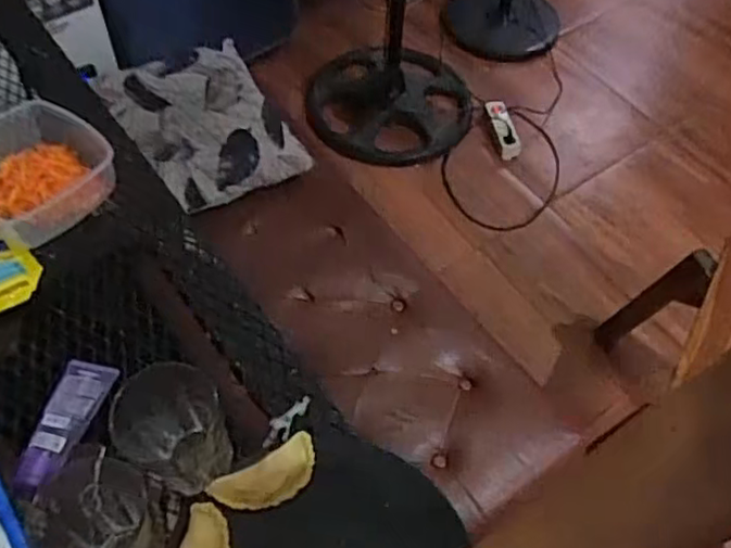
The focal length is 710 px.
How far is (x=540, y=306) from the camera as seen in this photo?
64.79 inches

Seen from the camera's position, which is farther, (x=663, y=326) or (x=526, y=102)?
(x=526, y=102)

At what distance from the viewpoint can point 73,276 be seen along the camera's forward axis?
0.804m

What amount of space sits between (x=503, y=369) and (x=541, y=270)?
0.594 meters

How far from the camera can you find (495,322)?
1.619 m

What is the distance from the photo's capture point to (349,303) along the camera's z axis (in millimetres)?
1163

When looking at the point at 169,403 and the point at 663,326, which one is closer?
the point at 169,403

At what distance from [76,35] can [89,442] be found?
1262 millimetres

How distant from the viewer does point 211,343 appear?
776mm

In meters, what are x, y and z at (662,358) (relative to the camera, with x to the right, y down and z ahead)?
(0.644, 0.184, 1.531)

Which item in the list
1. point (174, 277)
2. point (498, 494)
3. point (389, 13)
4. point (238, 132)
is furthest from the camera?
point (389, 13)

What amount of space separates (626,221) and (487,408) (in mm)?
869

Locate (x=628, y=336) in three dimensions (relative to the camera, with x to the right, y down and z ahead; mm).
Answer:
(565, 135, 1517)

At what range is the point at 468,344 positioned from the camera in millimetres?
1144

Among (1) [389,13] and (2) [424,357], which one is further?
(1) [389,13]

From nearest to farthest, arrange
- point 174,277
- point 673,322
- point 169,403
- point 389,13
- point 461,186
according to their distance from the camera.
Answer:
point 169,403, point 174,277, point 673,322, point 461,186, point 389,13

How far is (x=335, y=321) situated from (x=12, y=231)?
1.627 ft

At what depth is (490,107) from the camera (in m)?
1.879

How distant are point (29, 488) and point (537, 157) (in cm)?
151.1

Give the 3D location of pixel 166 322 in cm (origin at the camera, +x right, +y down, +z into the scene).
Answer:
(-21.6, 5.3, 78.6)

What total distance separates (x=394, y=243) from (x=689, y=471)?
86.8 cm

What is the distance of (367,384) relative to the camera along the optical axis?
108.2cm

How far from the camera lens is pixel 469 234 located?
69.30 inches
